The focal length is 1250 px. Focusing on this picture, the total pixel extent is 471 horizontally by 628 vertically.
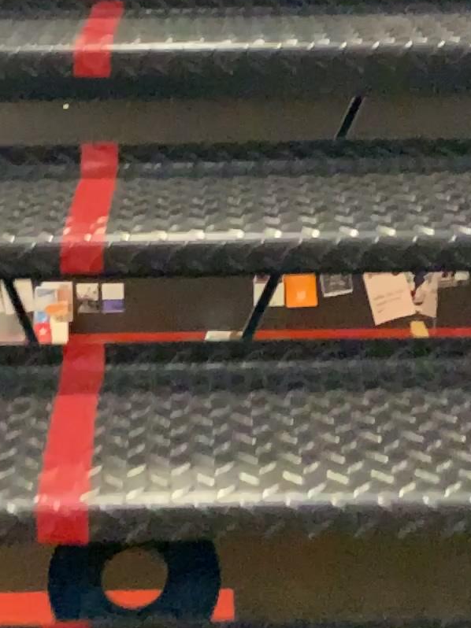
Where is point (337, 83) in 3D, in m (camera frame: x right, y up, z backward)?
(0.14, 0.32, -1.73)

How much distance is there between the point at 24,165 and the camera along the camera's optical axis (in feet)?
5.50

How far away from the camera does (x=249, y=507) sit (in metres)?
1.23

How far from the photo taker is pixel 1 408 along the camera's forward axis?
4.63ft

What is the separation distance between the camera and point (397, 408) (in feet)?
4.60

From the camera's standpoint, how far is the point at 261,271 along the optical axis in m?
1.46

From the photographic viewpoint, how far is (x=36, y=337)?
1.42 metres

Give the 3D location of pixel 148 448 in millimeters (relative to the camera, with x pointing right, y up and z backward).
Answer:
(-89, -137, -1314)

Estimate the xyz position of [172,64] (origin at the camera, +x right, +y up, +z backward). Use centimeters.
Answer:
(-9, 34, -167)

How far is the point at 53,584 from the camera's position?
1.29m

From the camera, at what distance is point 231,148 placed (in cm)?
171

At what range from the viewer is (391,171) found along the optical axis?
1645mm
